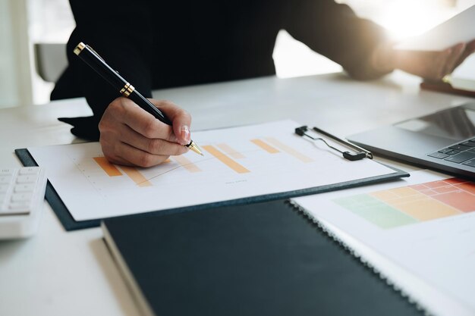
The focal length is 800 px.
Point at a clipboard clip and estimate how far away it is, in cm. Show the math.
Pixel: (345, 154)
Edges: (297, 127), (372, 158)
Size in the image = sqrt((372 - 297)^2 + (158 - 127)^2) = 81 px
True size ≈ 7.1 cm
Depth = focal length * true size / size in the image = 800 * 7.1 / 81 = 70.1 cm
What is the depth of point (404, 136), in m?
0.754
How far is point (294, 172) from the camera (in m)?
0.652
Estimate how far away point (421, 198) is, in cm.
61.5
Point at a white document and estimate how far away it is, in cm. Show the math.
Pixel: (195, 172)
Edges: (52, 184), (389, 169)
Size in the image = sqrt((389 - 52)^2 + (184 - 169)^2) = 337 px
True size ≈ 27.4 cm
Depth = focal length * true size / size in the image = 800 * 27.4 / 337 = 65.0 cm
